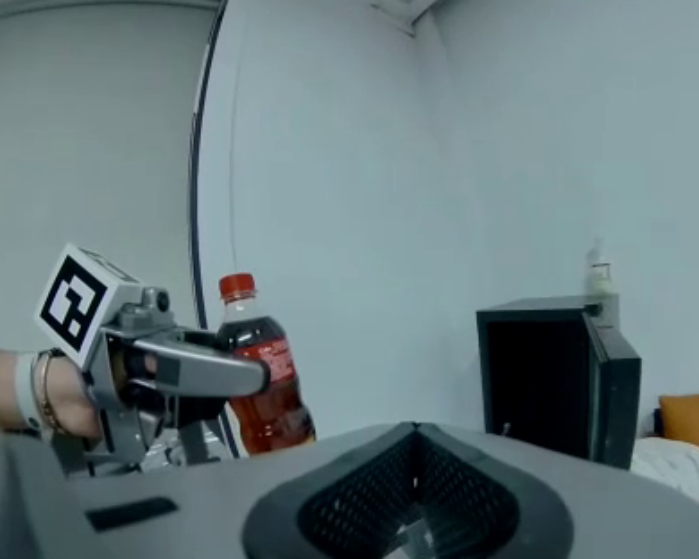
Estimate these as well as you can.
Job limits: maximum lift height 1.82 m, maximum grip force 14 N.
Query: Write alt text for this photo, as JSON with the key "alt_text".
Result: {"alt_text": "A hand-held gripper with a black-and-white marker cube holds a red-capped bottle of dark drink near a pale wall, with an open dark cabinet to the right."}
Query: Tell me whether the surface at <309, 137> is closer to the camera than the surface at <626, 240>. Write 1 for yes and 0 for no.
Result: 0
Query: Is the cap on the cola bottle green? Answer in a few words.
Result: No, it's red.
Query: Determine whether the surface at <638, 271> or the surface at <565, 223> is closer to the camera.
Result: surface at <638, 271>
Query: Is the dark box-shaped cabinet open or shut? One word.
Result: Open
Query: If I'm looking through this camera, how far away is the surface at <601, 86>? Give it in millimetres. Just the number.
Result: 586
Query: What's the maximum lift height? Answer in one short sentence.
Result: The maximum lift height is 1.82 m.
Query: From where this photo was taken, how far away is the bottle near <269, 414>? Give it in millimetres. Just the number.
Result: 202
